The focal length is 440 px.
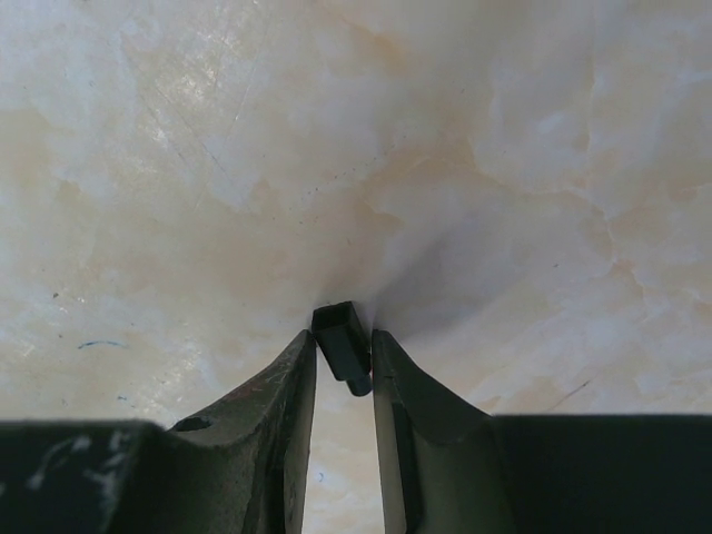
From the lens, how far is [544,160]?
4.64 inches

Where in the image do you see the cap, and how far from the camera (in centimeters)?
(336, 327), 13.6 centimeters

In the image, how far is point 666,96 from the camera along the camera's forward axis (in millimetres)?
109

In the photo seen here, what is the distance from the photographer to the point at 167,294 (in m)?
0.143

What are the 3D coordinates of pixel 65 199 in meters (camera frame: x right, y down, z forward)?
(-0.084, -0.020, 0.124)

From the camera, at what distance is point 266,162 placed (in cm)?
11.8

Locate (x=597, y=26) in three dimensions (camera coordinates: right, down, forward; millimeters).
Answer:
(56, -57, 100)

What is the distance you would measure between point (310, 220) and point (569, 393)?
0.120 metres

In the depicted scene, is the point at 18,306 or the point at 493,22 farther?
the point at 18,306

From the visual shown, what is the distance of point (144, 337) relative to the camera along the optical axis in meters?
0.153

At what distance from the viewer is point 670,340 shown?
15.2 centimetres

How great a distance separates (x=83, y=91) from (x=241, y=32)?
0.044m

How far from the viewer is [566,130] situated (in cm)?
11.3

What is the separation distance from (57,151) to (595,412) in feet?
0.667

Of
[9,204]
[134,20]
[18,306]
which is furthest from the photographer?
[18,306]

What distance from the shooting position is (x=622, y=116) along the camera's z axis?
0.111m

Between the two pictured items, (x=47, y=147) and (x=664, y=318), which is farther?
(x=664, y=318)

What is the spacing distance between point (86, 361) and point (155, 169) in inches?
3.37
